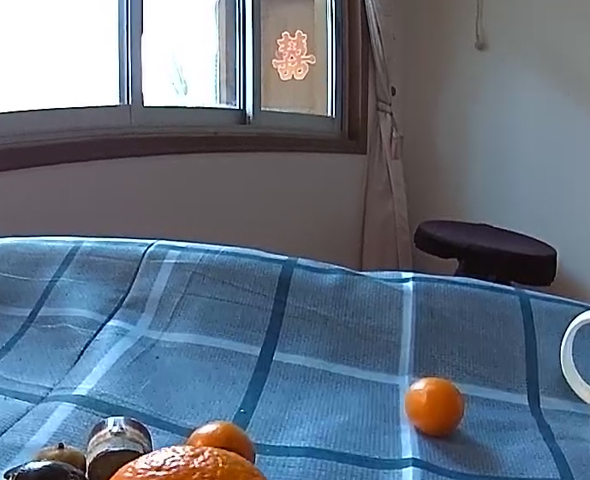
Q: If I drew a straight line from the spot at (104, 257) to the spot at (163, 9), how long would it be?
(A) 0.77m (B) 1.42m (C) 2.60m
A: (B) 1.42m
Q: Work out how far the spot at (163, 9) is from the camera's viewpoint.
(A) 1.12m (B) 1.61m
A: (B) 1.61m
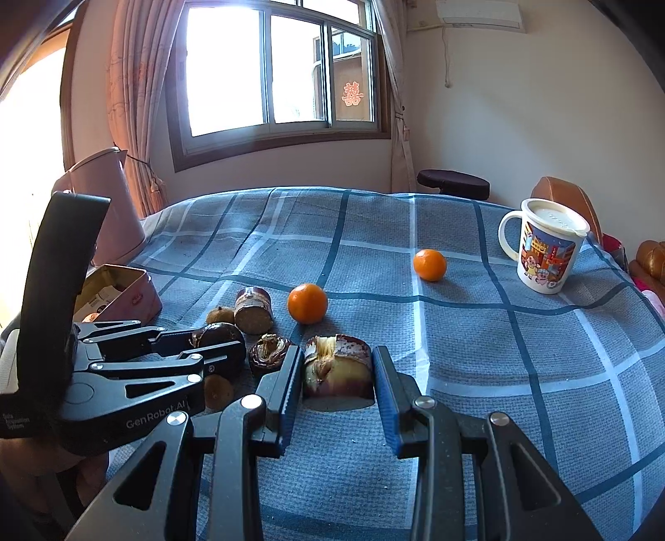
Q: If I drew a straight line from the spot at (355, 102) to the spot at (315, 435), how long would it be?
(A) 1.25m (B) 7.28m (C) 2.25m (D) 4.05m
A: (C) 2.25m
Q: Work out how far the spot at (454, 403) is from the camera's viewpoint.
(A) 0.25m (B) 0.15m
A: (B) 0.15m
